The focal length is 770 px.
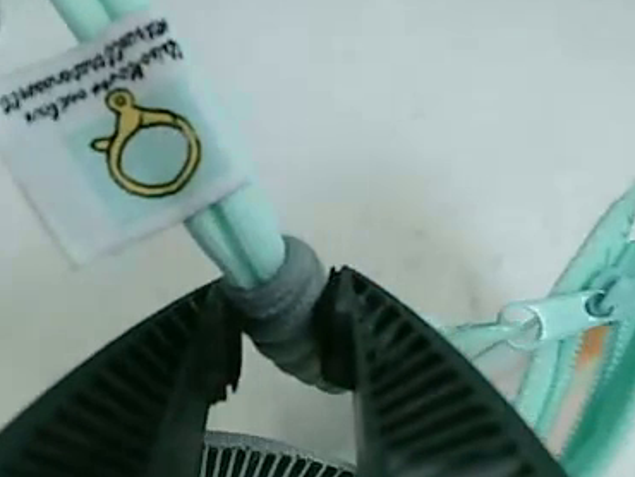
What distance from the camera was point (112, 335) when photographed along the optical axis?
1.267 feet

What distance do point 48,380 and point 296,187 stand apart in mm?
157

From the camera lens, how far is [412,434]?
0.097 m

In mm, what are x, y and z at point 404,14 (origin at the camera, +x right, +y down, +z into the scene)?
(54, -139, 471)

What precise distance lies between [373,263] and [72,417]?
0.994 feet

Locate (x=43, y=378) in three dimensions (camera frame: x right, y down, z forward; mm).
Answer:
(-132, 67, 378)

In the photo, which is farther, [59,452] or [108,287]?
[108,287]

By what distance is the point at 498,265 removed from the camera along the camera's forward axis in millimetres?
390

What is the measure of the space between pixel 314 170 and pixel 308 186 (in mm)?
11

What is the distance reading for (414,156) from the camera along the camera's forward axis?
0.423 meters

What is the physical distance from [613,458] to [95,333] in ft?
0.805

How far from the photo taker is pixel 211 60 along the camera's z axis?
0.463m

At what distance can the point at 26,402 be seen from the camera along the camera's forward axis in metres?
0.373

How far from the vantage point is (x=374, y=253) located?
39.8cm

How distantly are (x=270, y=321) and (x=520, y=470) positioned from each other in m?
0.053

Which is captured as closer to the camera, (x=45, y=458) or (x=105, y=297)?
(x=45, y=458)

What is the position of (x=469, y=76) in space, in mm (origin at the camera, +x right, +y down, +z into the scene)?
(88, -94, 446)

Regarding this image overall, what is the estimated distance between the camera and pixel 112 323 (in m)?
0.389

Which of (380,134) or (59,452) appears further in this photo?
(380,134)

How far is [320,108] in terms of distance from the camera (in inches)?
17.41

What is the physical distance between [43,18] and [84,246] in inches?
16.58
